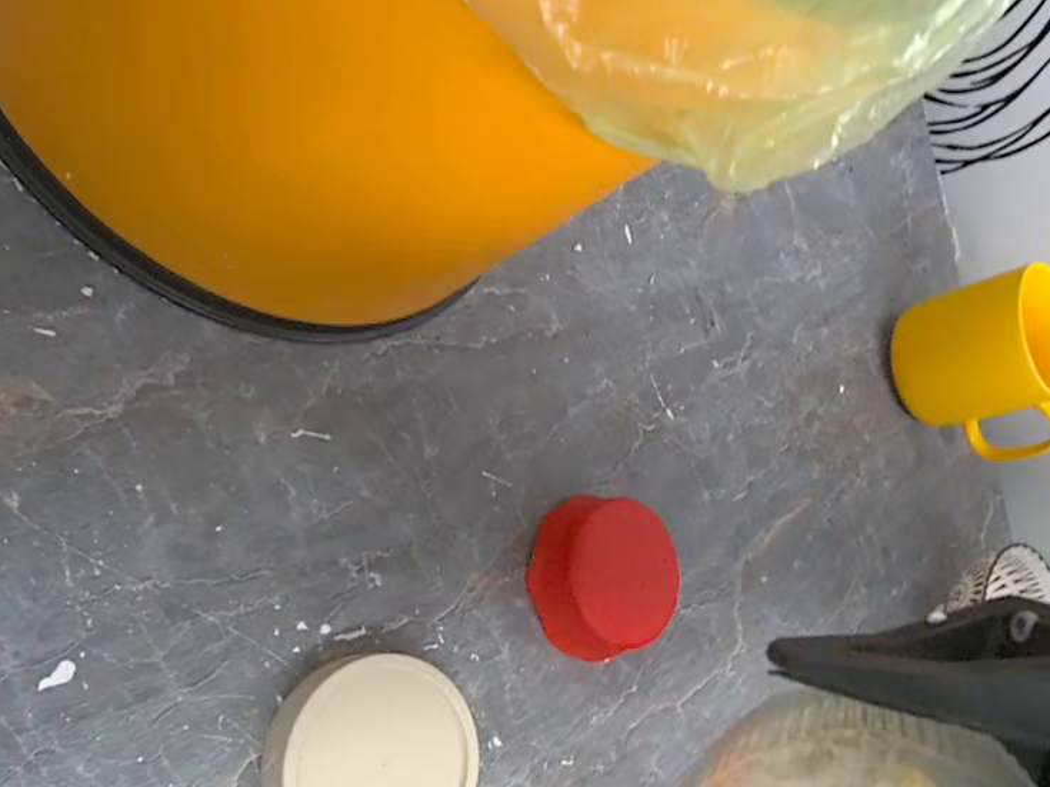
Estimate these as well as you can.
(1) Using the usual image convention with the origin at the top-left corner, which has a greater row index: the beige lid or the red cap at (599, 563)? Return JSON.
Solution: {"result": "the beige lid"}
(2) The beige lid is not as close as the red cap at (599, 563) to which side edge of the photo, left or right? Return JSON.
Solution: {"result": "right"}
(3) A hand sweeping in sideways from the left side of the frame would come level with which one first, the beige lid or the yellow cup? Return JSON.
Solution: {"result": "the beige lid"}
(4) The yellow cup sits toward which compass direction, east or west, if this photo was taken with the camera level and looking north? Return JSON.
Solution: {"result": "east"}
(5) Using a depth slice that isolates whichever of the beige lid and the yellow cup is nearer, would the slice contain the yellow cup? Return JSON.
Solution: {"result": "no"}
